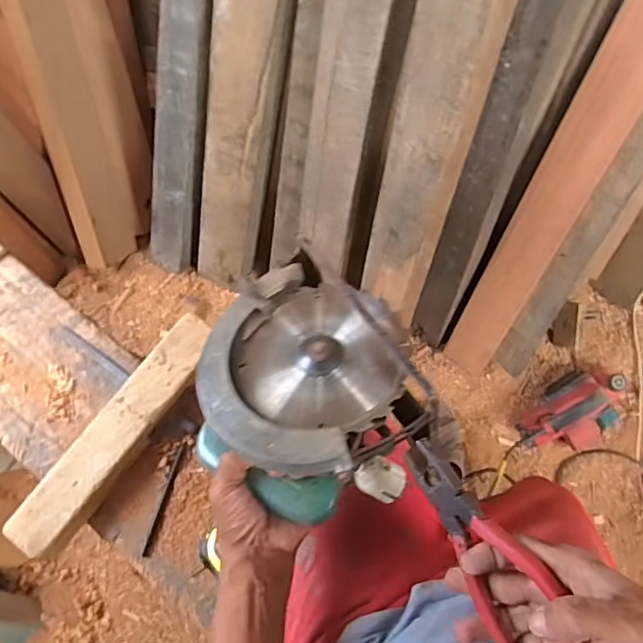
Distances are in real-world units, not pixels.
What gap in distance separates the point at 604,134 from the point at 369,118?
1.344ft

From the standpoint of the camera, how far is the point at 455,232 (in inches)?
42.36

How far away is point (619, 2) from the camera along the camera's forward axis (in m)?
0.79

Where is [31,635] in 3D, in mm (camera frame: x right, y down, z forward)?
(-474, 526, 981)

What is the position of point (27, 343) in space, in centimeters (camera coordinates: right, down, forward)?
(-39.9, 3.0, 81.6)

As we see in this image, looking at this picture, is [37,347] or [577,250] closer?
[37,347]

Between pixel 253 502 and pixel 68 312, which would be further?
pixel 68 312

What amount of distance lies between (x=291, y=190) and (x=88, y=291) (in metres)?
0.61

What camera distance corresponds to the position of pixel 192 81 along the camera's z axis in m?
1.10

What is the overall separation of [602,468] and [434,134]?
2.915ft

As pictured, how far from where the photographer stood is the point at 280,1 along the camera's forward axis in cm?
90.7

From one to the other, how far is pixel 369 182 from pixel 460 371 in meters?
0.55

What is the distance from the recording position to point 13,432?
764 mm

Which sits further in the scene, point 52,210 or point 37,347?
point 52,210

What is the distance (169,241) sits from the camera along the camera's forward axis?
4.521 feet

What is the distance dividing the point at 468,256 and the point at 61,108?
94.1 cm

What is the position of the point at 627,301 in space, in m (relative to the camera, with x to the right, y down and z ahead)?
(0.794, -0.054, 1.318)

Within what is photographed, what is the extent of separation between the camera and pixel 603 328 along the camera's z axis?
52.92 inches

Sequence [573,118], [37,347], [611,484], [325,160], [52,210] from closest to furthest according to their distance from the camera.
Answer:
[37,347], [573,118], [325,160], [611,484], [52,210]

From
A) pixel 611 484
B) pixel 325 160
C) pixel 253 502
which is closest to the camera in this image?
pixel 253 502

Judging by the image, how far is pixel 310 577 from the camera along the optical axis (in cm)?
55.0

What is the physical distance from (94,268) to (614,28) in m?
1.25

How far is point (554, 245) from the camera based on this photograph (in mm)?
1061
